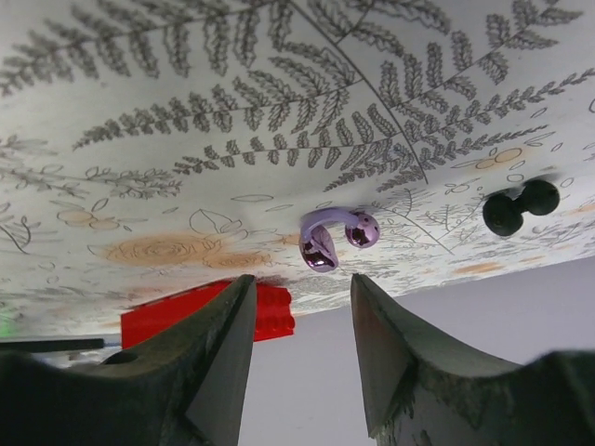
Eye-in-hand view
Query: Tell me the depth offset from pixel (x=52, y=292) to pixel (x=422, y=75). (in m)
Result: -0.121 m.
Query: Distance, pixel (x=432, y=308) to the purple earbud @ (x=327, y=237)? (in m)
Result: 0.367 m.
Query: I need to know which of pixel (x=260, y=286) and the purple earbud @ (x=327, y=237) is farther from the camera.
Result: Pixel (x=260, y=286).
